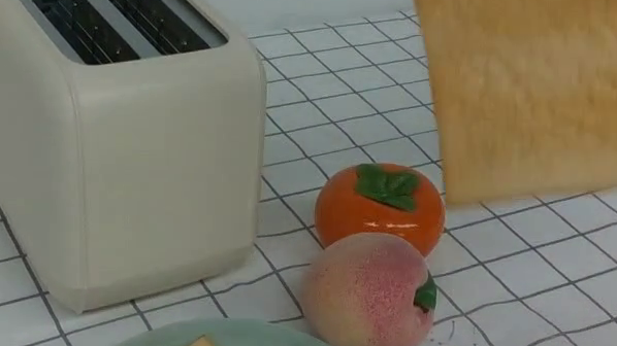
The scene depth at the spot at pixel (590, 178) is 15 in.
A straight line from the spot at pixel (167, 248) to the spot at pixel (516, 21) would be 9 in long.
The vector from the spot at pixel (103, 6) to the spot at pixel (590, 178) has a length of 11 in.
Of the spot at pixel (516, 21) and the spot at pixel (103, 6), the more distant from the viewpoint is the spot at pixel (103, 6).
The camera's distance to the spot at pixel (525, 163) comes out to 15 in.
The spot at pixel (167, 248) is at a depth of 20 in.
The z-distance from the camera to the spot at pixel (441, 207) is 23 in.
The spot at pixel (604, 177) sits 15 in from the camera.
